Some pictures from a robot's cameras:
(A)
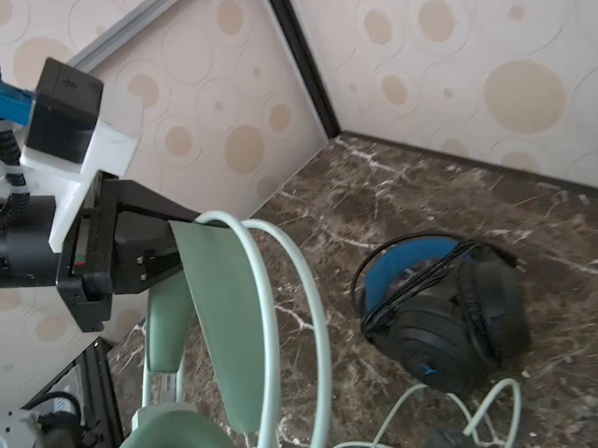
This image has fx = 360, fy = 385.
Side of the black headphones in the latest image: right.
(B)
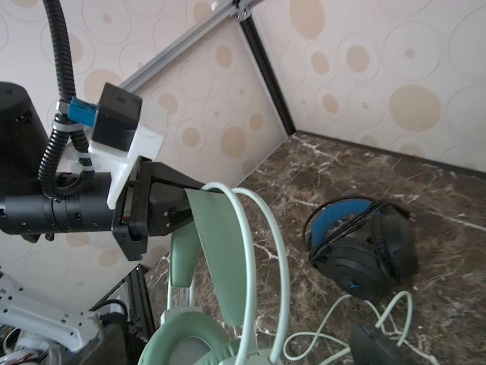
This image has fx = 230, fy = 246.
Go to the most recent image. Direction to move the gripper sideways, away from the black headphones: left.
